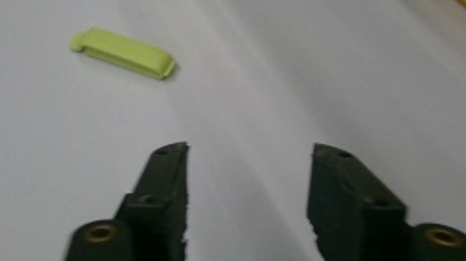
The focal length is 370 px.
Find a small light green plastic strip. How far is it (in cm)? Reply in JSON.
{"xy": [102, 44], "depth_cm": 20.4}
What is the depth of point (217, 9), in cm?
22.6
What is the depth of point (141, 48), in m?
0.202
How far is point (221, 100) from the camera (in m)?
0.194
